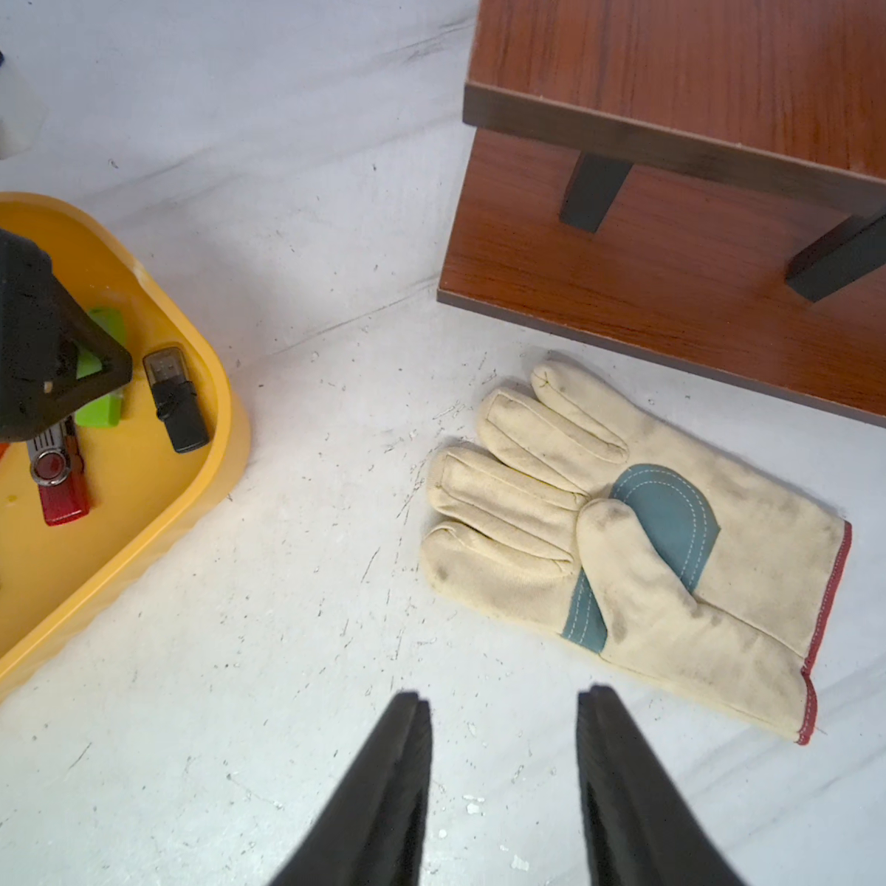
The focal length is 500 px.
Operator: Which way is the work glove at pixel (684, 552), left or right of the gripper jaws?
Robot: right
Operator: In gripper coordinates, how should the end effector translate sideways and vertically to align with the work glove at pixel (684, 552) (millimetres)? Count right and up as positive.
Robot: (106, -102)
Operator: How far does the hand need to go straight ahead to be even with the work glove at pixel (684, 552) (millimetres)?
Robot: 172
